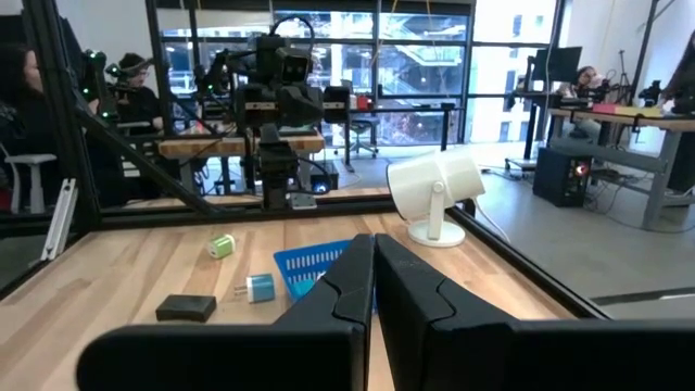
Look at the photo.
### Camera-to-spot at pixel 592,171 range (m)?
The depth is 3.13 m.

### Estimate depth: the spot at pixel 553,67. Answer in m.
About 3.43 m from the camera.

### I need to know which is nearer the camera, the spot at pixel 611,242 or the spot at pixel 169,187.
I'd say the spot at pixel 169,187.

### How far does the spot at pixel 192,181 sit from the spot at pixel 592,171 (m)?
Looks like 3.28 m.

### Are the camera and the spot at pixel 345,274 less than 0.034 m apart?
No

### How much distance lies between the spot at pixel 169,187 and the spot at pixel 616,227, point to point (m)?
It's about 3.16 m.

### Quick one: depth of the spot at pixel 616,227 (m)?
It's 2.69 m away.

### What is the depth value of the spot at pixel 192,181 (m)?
It's roughly 1.75 m from the lens.

